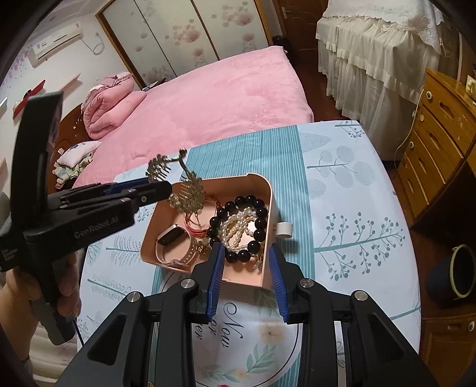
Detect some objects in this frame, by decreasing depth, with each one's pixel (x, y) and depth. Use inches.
1. folded pink blanket: [111, 120]; 48.1 in
2. pink bed: [257, 90]; 28.0 in
3. pink smartwatch: [175, 232]; 10.0 in
4. black bead bracelet: [231, 209]; 9.9 in
5. red string bracelet: [201, 233]; 9.7 in
6. white pearl bracelet: [242, 218]; 9.7 in

